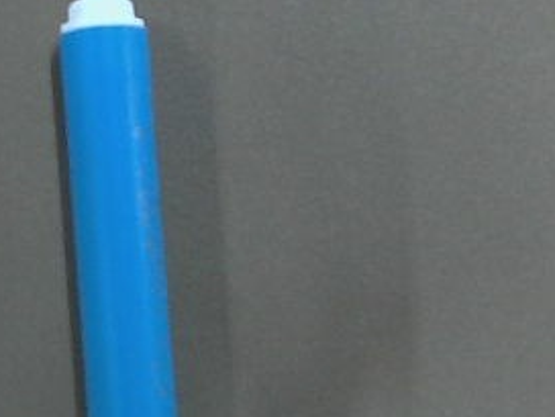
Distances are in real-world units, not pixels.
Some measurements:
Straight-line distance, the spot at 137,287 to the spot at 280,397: 4cm.
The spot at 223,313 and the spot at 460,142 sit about 5cm from each other.
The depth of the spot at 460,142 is 18cm.
